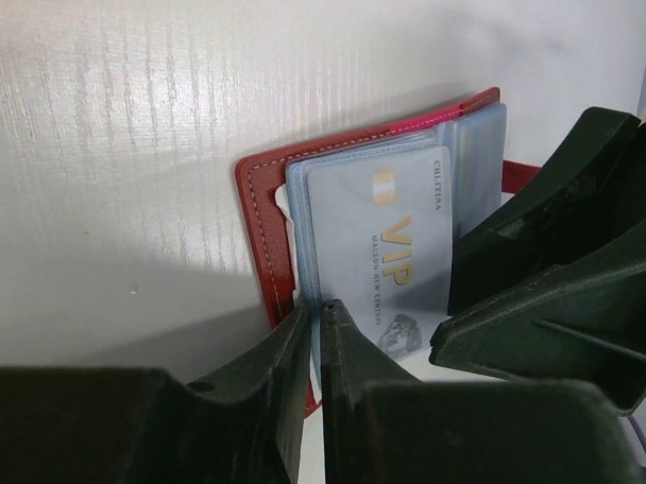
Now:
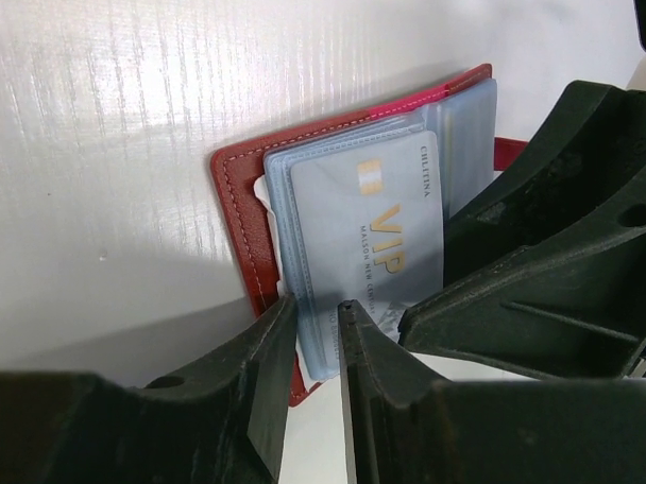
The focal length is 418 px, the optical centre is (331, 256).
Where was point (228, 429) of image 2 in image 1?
on the gripper
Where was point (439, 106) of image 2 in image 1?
[455, 124]
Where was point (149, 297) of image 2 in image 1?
[171, 303]
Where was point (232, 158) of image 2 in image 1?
[256, 166]
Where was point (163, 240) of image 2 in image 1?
[186, 247]
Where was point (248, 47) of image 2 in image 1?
[273, 63]
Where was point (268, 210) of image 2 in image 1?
[287, 218]
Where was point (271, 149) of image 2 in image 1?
[293, 158]
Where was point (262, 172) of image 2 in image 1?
[284, 181]
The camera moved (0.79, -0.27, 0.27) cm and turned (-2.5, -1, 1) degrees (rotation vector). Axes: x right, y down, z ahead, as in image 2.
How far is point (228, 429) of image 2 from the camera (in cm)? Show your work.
In image 1: it moves with the camera, so can't triangulate
Estimated depth ≈ 7.7 cm
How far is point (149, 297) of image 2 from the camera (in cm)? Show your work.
In image 1: (171, 303)
Lens distortion: small
With the camera's turn undone = (171, 303) rotated by (2.5, 1, -1) degrees = (181, 287)
Disparity in x = 181 − 149 = 32 px
Pixels from centre = 181 − 331 = -150 px
Depth = (focal length × move right − pixels from centre × move ahead) / disparity = (418 × 0.79 − (-150) × 0.27) / 32 = (330.22 − (-40.5)) / 32 = 370.72 / 32 = 11.6 cm
